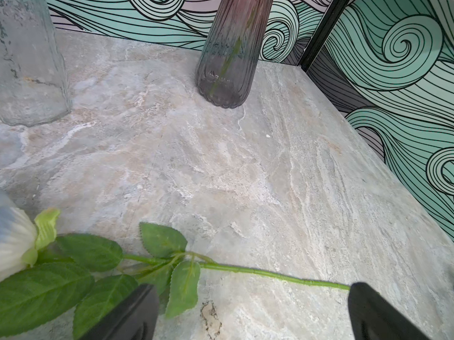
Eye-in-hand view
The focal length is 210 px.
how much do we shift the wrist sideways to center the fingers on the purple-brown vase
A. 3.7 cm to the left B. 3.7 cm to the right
A.
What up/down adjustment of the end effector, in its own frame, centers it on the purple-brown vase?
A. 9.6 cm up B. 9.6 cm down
A.
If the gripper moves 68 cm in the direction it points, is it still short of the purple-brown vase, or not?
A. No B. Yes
A.
